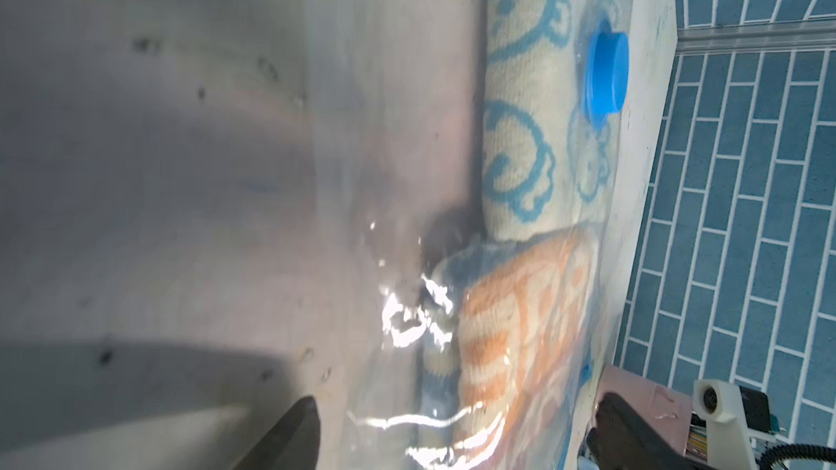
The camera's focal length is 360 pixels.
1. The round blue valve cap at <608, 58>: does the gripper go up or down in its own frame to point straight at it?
You'd move up.
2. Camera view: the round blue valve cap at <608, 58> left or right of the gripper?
That's right.
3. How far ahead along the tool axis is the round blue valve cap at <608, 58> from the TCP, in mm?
I'd say 112 mm.
